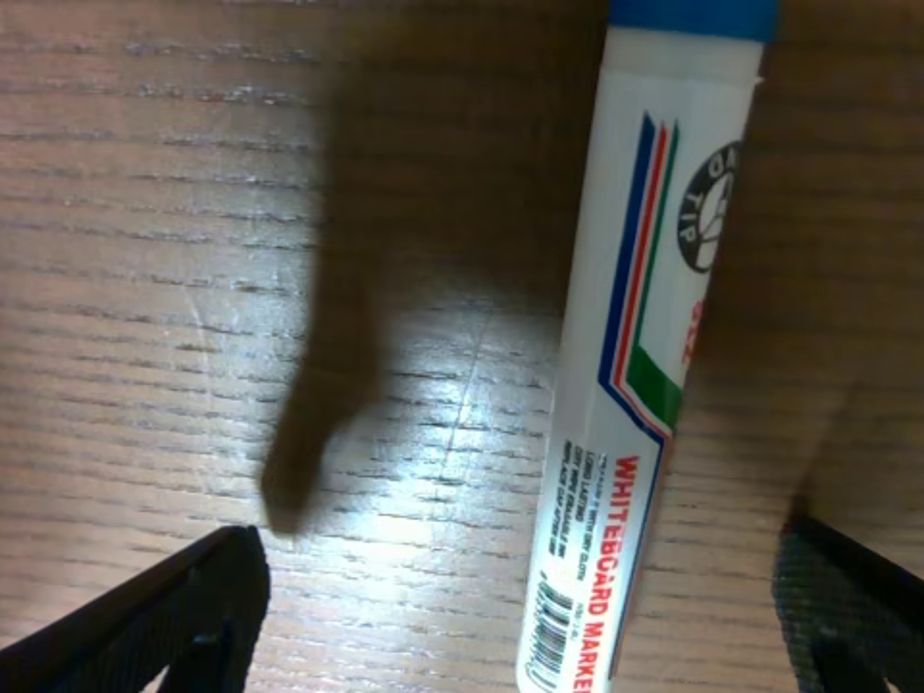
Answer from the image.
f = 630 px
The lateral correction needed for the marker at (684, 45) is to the right.
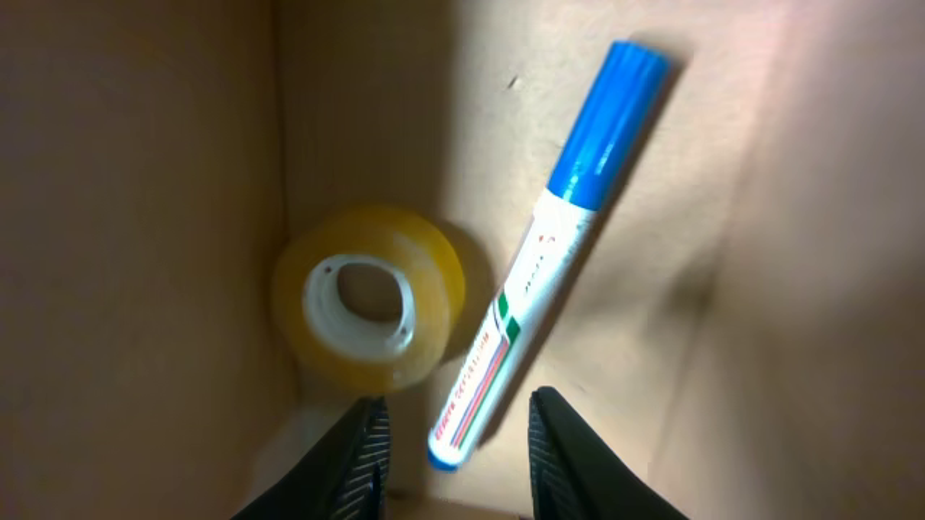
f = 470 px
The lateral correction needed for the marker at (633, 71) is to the right.
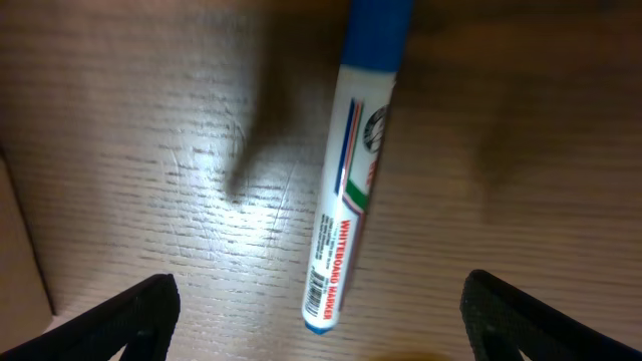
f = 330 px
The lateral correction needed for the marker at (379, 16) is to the right.
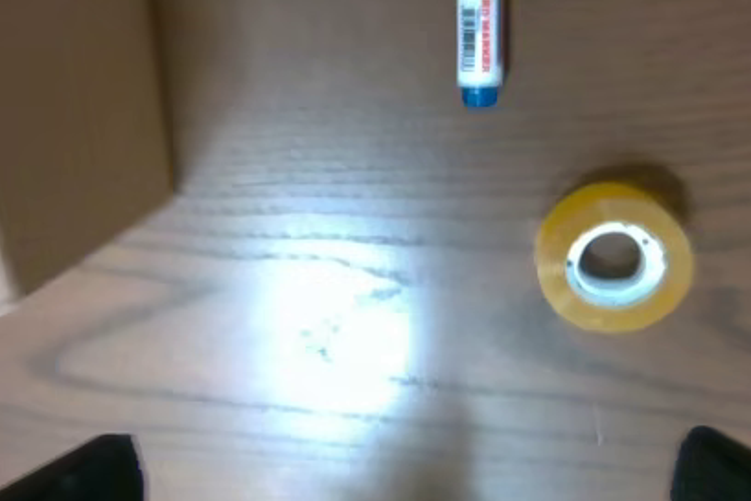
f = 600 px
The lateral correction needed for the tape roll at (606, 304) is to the right.
